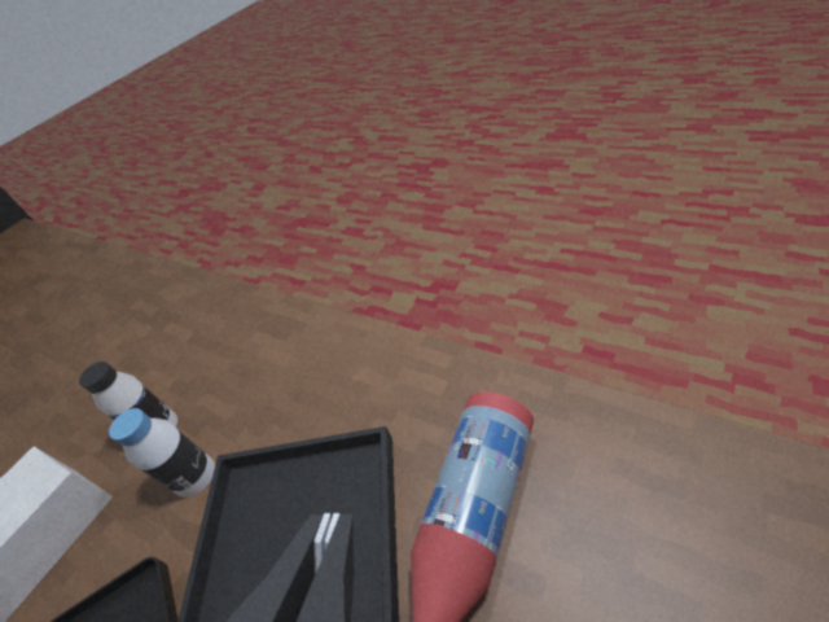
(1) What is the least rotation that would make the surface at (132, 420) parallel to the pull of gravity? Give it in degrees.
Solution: 89
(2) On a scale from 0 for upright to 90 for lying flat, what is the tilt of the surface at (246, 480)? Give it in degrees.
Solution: 90
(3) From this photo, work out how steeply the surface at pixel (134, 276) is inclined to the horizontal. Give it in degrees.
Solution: 0
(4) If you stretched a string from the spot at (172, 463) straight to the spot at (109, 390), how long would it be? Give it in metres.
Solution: 0.106
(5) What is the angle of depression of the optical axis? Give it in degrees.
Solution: 45
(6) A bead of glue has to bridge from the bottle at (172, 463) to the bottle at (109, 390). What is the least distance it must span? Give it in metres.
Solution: 0.048
